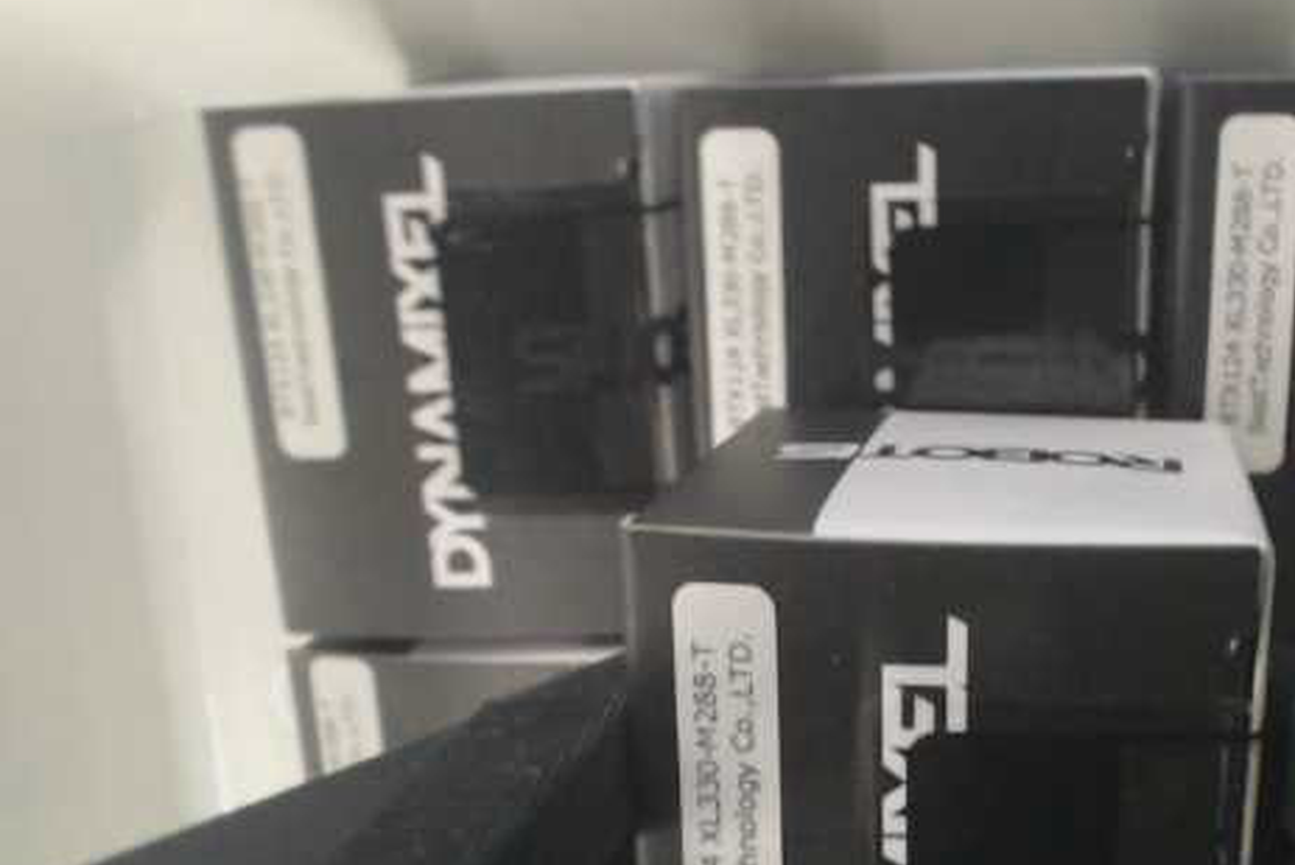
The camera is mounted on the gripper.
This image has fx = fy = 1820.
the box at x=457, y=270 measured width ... 4.4 centimeters
